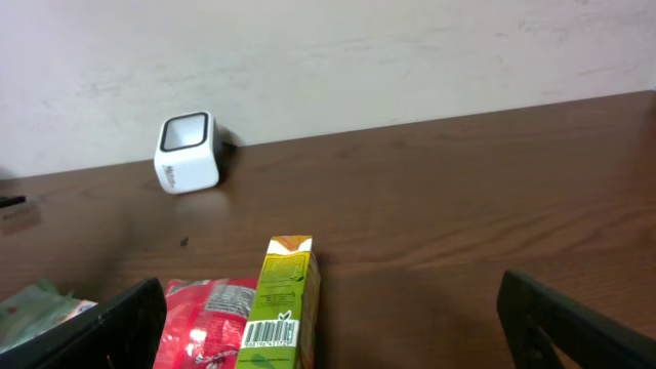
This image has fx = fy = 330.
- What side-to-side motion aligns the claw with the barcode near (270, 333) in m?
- Should be 0.036m to the left.
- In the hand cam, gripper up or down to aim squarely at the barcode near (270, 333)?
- Down, in the camera frame.
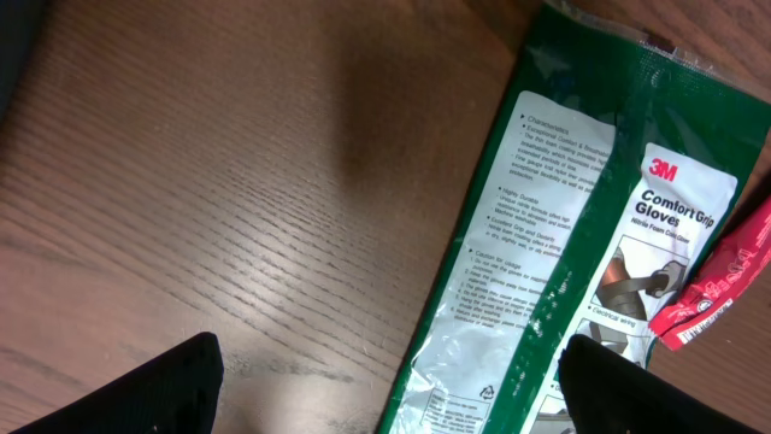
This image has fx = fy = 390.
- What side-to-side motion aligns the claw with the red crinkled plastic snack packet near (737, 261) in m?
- Should be 0.182m to the right.
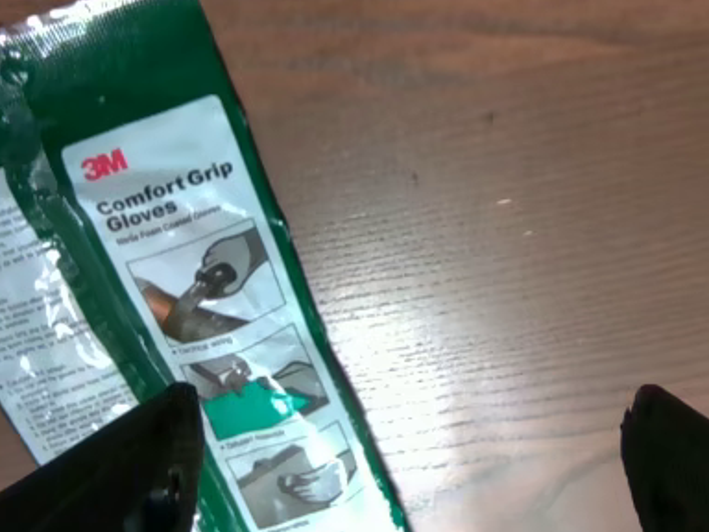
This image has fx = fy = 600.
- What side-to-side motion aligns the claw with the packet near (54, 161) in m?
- Should be 0.129m to the left.
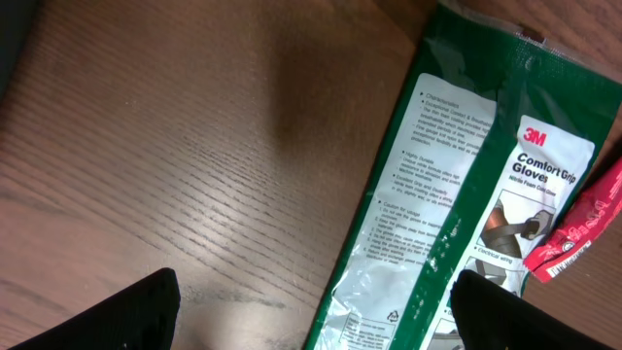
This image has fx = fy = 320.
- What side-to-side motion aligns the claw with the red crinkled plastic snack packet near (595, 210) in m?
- Should be 0.182m to the right.
